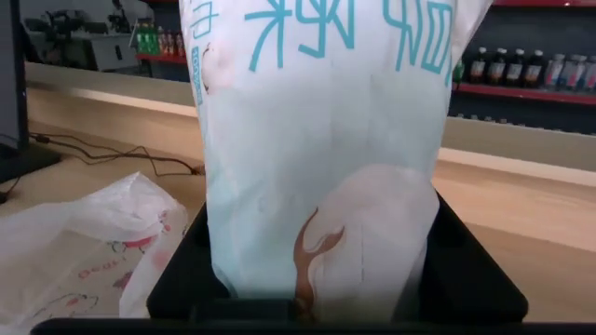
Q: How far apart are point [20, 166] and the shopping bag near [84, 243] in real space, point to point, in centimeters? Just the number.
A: 35.1
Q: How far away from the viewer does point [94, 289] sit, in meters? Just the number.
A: 0.361
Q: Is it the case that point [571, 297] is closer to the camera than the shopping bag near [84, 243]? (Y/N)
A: Y
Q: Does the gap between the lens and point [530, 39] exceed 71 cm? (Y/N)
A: Y
